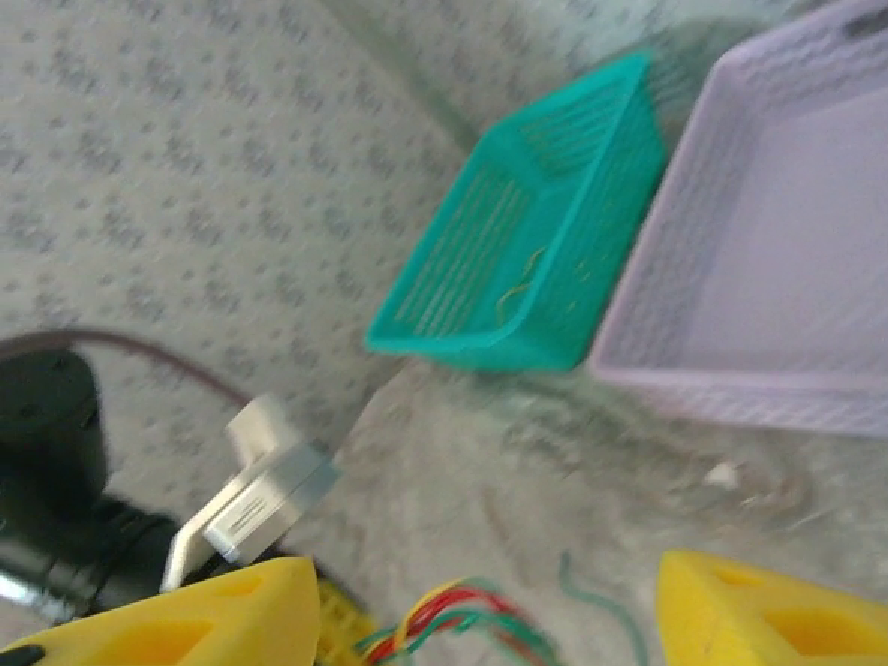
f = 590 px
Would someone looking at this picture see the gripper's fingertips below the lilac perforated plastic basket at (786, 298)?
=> yes
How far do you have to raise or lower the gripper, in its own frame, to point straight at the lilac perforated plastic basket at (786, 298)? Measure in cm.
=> 6.7 down
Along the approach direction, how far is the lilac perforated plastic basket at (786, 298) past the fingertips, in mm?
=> 328
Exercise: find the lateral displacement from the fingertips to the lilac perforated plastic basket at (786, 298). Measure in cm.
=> 22.0 right
